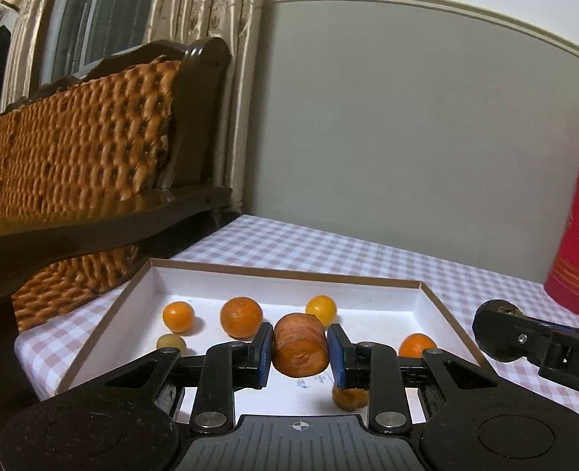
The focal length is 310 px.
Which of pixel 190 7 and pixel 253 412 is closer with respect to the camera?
pixel 253 412

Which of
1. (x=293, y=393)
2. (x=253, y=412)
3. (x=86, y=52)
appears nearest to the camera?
(x=253, y=412)

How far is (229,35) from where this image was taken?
1.911 feet

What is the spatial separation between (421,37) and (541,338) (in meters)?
0.63

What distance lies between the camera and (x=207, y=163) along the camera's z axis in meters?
0.66

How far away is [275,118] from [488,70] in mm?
484

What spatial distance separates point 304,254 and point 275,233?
0.355 feet

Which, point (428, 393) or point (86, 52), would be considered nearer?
point (428, 393)

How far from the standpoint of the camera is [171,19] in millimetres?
588

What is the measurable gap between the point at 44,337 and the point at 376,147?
0.64 metres

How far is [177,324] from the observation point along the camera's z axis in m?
0.27

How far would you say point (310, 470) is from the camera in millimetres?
44

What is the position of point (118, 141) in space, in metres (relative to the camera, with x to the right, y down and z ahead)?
(-0.372, -0.209, 0.571)

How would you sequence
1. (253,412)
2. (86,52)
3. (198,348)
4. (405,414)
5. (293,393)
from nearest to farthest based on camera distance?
(405,414), (253,412), (293,393), (198,348), (86,52)

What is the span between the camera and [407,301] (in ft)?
1.16

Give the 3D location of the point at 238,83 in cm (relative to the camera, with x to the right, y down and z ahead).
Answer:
(-11.3, -33.6, 61.3)

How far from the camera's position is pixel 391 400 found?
6.5cm

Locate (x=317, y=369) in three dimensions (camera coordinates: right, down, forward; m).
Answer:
(0.012, 0.059, 0.127)

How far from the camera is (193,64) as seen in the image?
51.9cm

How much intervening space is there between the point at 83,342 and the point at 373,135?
60.3 cm

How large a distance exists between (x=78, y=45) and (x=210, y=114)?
1171 mm

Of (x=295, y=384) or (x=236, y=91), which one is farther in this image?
(x=236, y=91)

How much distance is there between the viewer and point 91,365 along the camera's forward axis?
0.596ft
